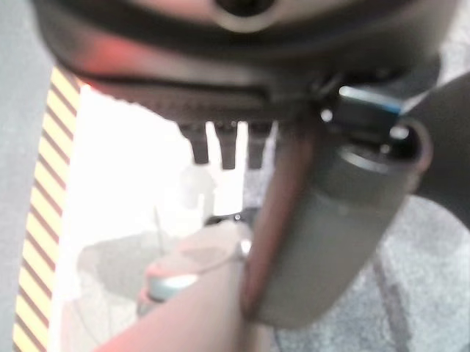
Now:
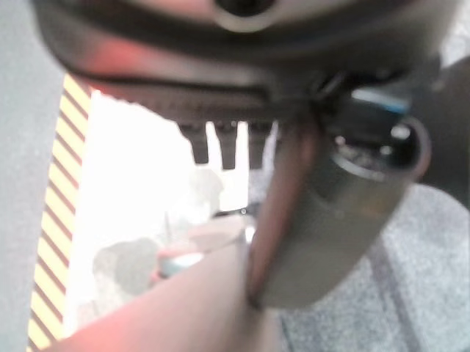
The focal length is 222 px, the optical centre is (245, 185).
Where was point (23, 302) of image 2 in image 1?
[8, 306]
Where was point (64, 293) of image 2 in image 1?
[50, 298]
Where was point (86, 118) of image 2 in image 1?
[74, 114]
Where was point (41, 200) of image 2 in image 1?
[26, 200]
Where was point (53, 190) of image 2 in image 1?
[39, 190]
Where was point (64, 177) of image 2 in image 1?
[51, 177]
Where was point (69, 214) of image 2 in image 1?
[55, 216]
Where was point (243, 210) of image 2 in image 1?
[237, 215]
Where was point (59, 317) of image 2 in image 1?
[45, 322]
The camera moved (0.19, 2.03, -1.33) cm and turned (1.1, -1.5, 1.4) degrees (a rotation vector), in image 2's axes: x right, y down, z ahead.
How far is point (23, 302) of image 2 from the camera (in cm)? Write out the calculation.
Same point in image 1: (8, 306)
Lens distortion: too large to triangulate
Depth ≈ 48.3 cm
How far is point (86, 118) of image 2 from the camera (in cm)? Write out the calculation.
Same point in image 1: (74, 114)
Lens distortion: small
With the camera's turn undone = (74, 114) rotated by (-1.1, 1.5, -1.4) degrees = (82, 124)
Parallax in y = 124 - 118 = 6 px, too small to triangulate
Depth ≈ 54.6 cm
